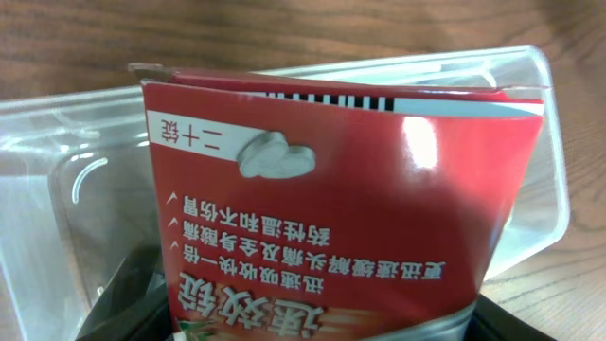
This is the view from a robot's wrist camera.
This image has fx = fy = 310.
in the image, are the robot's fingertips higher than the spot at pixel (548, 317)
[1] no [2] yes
2
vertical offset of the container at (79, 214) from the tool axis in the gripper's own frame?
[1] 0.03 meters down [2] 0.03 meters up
1
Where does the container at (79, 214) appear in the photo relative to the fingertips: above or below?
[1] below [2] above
2
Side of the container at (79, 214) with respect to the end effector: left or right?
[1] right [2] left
2
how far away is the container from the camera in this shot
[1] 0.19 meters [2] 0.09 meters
1
